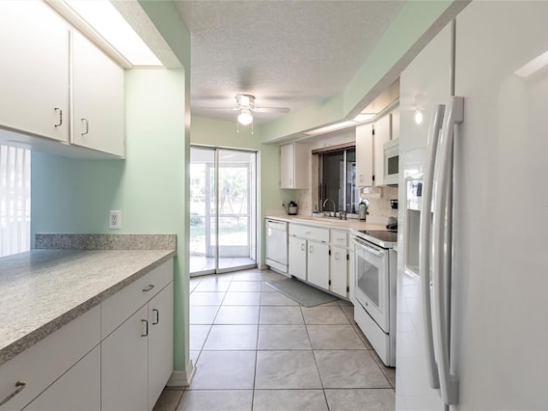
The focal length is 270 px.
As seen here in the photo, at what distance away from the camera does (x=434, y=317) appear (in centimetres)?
75

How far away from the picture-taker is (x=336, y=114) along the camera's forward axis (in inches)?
130

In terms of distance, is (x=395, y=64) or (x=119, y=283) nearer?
(x=119, y=283)

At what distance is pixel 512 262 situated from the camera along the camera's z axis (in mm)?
574

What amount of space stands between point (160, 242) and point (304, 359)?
4.71 ft

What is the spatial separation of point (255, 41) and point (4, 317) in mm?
2194

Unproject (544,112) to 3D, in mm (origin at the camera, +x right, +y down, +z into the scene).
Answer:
(503, -173, 509)

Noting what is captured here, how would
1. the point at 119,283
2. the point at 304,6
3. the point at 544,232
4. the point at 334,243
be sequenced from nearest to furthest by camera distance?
the point at 544,232 < the point at 119,283 < the point at 304,6 < the point at 334,243

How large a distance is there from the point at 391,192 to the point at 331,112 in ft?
4.01

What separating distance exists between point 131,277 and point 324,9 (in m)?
1.94

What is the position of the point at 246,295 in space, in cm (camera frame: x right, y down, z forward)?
(-36, 117, 354)

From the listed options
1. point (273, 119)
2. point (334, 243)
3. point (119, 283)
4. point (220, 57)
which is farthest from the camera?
point (273, 119)

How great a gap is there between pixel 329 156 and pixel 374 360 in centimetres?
308

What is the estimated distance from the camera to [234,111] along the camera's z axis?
3885 millimetres

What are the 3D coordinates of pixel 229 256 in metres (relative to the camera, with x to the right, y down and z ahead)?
(-0.84, 0.95, 5.09)

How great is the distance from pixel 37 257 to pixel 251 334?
1773 mm

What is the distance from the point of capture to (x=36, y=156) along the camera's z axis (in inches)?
70.0

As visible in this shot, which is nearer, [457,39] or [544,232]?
[544,232]

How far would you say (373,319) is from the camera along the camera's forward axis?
2.28 metres

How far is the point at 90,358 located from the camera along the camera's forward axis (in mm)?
956

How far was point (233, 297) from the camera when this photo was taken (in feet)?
11.4

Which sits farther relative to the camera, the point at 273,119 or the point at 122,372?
the point at 273,119

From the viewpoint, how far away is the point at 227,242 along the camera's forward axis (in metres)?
4.97
